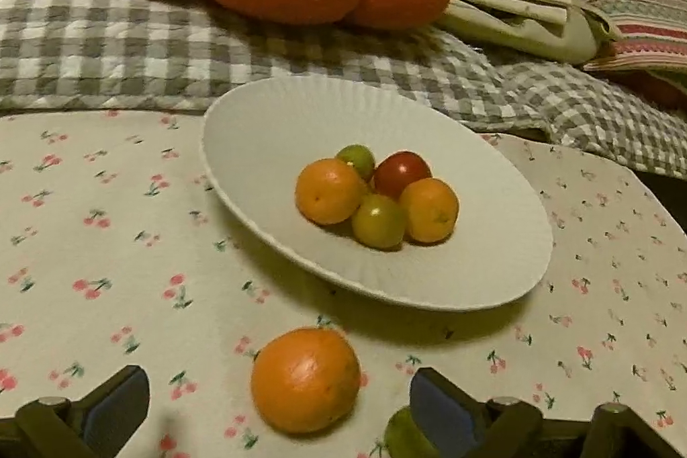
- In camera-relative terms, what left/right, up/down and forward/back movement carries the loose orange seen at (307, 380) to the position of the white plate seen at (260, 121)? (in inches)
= left: 0.8; up: 4.9; forward: 5.0
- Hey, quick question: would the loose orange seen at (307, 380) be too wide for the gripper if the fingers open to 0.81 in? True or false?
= true
